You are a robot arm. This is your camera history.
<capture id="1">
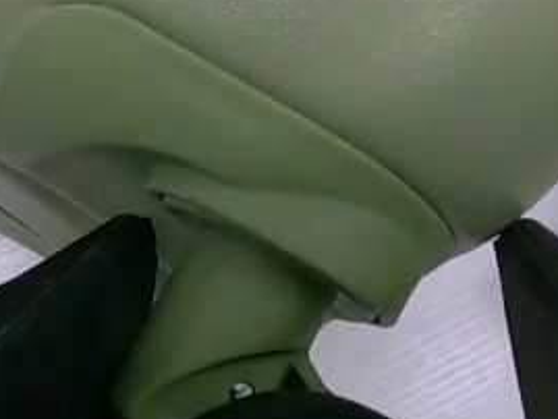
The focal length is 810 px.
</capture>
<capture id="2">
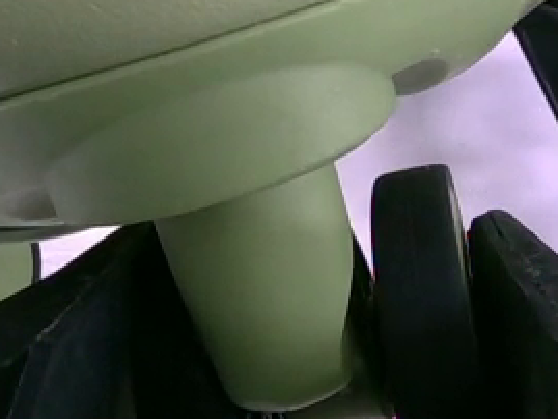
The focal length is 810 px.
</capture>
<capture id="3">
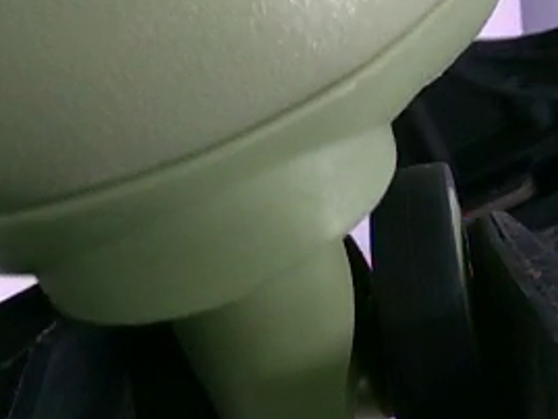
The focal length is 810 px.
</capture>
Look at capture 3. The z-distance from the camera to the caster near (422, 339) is 4.6 inches.
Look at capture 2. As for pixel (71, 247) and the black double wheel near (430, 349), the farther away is pixel (71, 247).
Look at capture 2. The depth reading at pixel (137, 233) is 5.1 inches.
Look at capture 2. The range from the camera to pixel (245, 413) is 4.9 inches.
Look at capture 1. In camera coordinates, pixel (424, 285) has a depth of 13.6 inches.
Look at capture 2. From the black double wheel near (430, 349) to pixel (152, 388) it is 1.6 inches.
